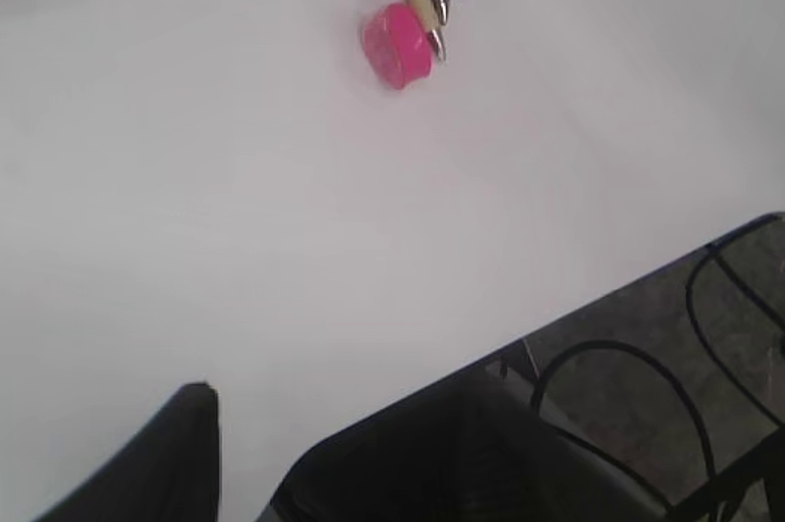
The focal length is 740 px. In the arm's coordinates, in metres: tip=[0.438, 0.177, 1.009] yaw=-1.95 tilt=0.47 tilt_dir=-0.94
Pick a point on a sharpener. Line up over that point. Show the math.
Sharpener: pixel (395, 45)
Where the gripper would land: (205, 315)
Gap right in the picture ~ 0.085 m
Gap up in the picture ~ 0.131 m
Picture right, in the arm's axes = (cos(yaw), sin(yaw)) = (cos(-1.95), sin(-1.95)) = (-0.370, -0.929)
Picture up, in the arm's axes = (-sin(yaw), cos(yaw)) = (0.929, -0.370)
Move = gap right * picture right + gap up * picture up = 0.085 * (-0.370, -0.929) + 0.131 * (0.929, -0.370) = (0.090, -0.127) m
Target = tip + move = (0.438, 0.177) + (0.090, -0.127) = (0.528, 0.050) m
Length of the move = sqrt(0.090**2 + (-0.127)**2) = 0.156 m
Lined up before moving (within 0.02 m)? 0.156 >= 0.02, so no
